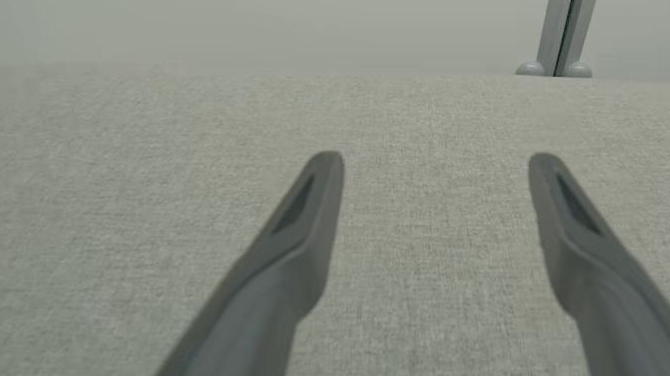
### I need the depth offset of the spot at pixel 309,0 relative to the spot at pixel 188,84, please. (in centimetres) Tell me briefly.
Roughly 27.0 cm farther from the camera.

### which one closer to camera, the spot at pixel 195,150 or the spot at pixel 149,346? Tell me briefly.
It looks like the spot at pixel 149,346 is nearer.

### How far does the spot at pixel 195,150 sit from the spot at pixel 254,125 (centimetres)? Tell me briefly.
My estimate is 3.7 cm.

### At what distance from the camera does the spot at pixel 628,33 appear (centimetres)? Tell me briefly.
Maybe 59.0 cm.

### Work out which of the spot at pixel 20,273 and the spot at pixel 254,125 is closer to the camera. Tell me briefly.
The nearer one is the spot at pixel 20,273.

### Estimate, in the real 3D scene, the distance from the spot at pixel 20,273 to the spot at pixel 628,33. (in centimetres) Tell me briefly.
68.2 cm or so.

### How much is the distance from the spot at pixel 149,346 to the spot at pixel 309,0 (centimetres)? Tell me briefly.
~53.1 cm

